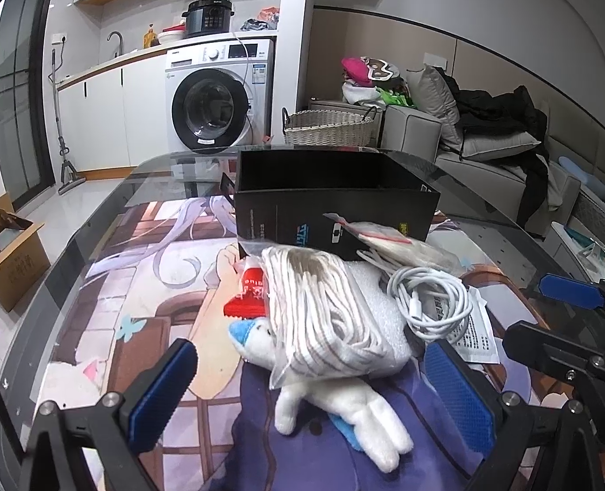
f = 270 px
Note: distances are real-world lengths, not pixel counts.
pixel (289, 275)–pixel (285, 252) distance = 2.0 centimetres
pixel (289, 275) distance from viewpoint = 15.1 centimetres
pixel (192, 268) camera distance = 22.8 centimetres
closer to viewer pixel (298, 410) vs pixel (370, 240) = Pixel (298, 410)
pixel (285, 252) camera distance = 16.5 centimetres
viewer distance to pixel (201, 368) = 14.9 centimetres
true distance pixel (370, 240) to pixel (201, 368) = 14.2 centimetres
